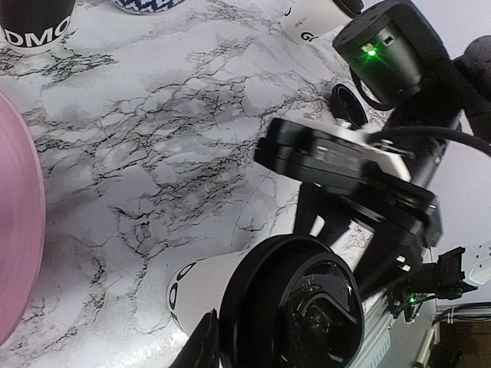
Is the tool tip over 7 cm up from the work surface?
yes

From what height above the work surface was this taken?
roughly 20.0 cm

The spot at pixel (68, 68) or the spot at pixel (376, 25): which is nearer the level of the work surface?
the spot at pixel (68, 68)

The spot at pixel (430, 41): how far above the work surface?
roughly 19.3 cm

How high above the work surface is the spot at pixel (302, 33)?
roughly 2.4 cm

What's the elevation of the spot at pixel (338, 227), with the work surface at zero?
roughly 7.2 cm

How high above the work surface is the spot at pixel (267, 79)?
roughly 0.0 cm

